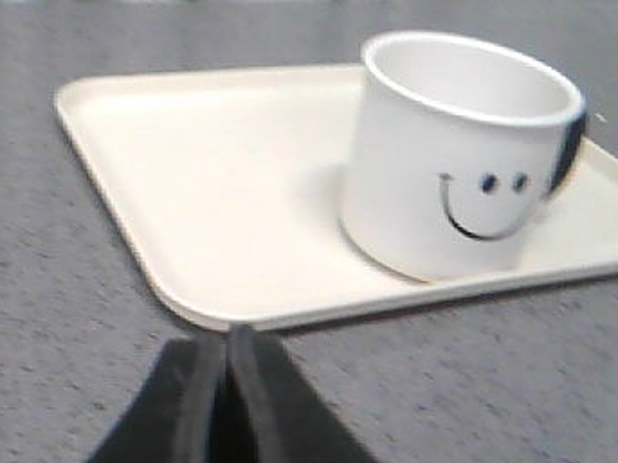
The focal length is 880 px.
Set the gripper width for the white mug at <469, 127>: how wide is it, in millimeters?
Somewhere near 97 millimeters.
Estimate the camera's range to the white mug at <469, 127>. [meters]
The white mug at <469, 127> sits about 0.350 meters away.
